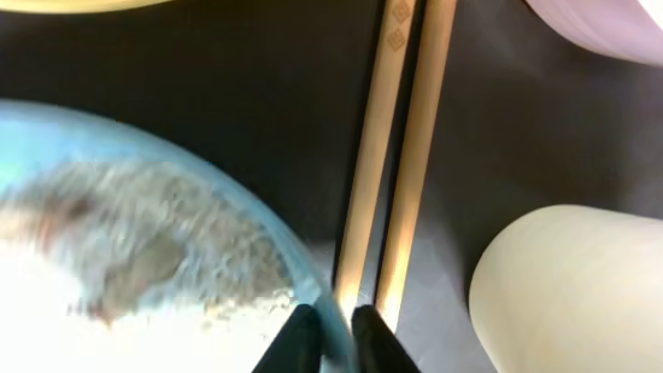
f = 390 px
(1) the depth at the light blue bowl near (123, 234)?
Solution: ~10.4 cm
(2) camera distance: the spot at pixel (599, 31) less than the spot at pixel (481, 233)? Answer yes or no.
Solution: Yes
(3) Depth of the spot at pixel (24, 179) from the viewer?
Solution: ~9.8 cm
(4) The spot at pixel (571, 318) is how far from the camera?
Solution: ~8.3 cm
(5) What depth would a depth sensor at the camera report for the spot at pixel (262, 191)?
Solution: ~11.2 cm
